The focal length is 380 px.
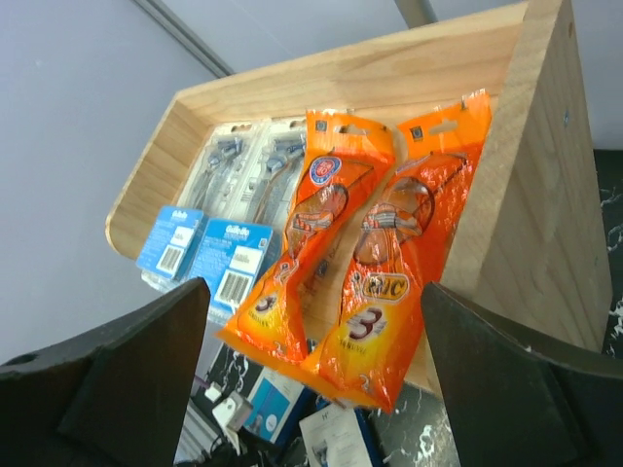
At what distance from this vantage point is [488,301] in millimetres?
155

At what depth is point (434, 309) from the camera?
12.9 cm

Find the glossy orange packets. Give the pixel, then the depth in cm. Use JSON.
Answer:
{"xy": [380, 282], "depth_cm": 19.8}

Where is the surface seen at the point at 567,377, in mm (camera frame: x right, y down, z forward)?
(40, 22, 60)

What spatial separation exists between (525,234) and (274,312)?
141mm

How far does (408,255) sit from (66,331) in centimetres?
78.9

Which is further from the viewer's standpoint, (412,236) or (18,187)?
(18,187)

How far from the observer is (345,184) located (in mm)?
243

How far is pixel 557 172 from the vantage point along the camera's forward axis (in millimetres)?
208

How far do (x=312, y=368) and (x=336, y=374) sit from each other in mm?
22

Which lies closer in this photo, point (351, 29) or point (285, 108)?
point (285, 108)

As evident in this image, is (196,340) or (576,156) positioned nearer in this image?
(196,340)

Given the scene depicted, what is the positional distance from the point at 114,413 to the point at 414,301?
5.32 inches

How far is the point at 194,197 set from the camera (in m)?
0.380

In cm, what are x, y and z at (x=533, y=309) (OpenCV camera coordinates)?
(12.1, 4.0, 20.9)

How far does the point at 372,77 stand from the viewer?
0.265 metres

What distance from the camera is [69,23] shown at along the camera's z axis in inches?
25.58

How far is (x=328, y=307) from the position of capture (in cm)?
24.2
